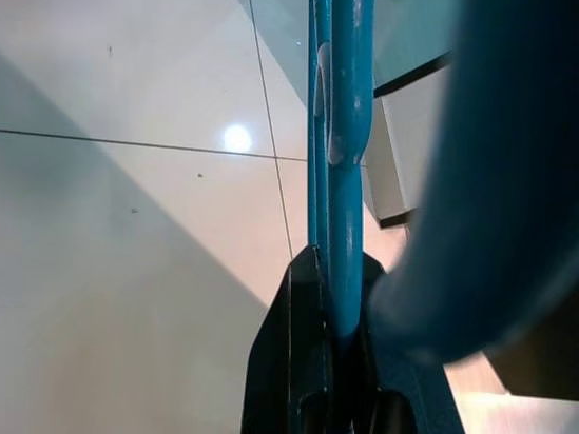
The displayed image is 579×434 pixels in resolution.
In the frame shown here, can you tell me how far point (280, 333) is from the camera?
0.236 ft

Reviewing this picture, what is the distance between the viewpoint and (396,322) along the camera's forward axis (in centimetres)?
6.2

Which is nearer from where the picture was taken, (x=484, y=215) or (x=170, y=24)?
(x=484, y=215)

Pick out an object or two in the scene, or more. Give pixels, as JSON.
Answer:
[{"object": "blue hanger", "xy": [336, 112]}]

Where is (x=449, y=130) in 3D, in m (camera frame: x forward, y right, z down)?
(0.054, 0.020, -0.011)

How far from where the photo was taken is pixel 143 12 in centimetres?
83.2

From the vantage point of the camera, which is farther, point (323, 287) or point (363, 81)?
point (323, 287)

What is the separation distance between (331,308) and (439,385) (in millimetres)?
19

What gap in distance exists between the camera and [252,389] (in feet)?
0.216

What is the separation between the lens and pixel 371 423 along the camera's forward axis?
0.068 m

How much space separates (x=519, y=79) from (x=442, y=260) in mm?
23

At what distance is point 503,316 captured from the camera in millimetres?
56

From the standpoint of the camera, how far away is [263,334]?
0.071m

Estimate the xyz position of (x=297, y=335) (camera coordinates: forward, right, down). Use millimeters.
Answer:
(72, 2, 19)

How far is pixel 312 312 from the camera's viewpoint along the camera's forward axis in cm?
7.5

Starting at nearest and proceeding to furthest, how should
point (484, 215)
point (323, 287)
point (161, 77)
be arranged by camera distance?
point (484, 215) → point (323, 287) → point (161, 77)
